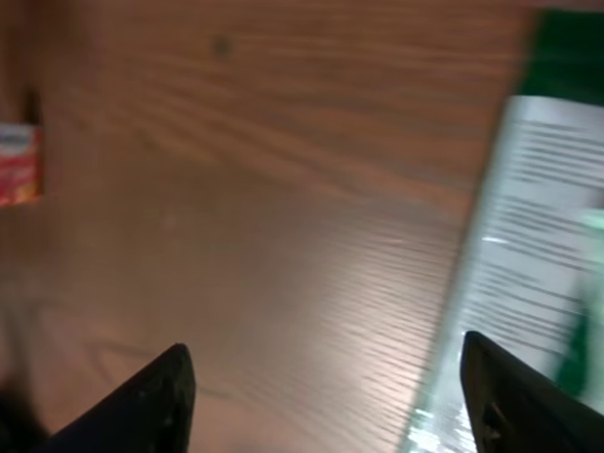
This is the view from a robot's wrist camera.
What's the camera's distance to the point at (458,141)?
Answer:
roughly 20.6 cm
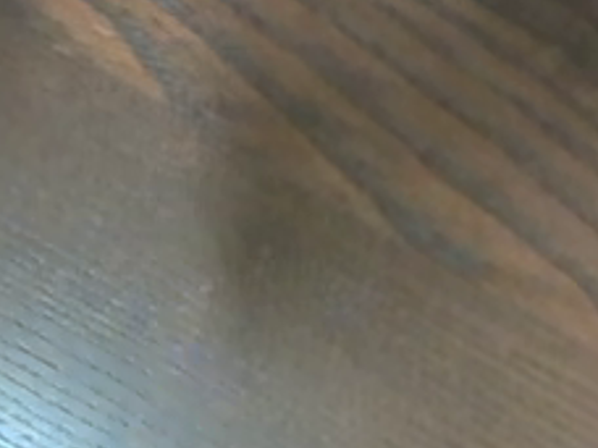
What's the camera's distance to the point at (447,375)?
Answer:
roughly 24.5 cm
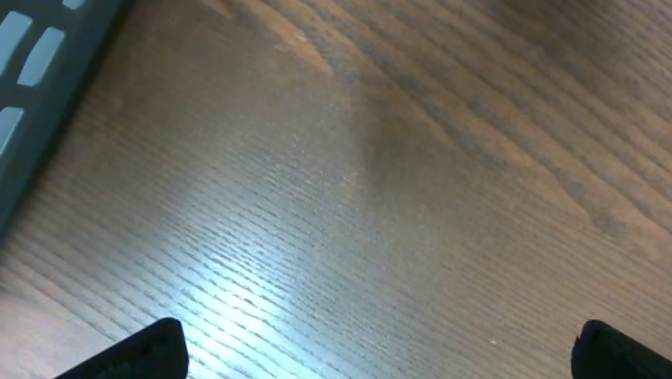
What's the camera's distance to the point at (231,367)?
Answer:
roughly 25.0 cm
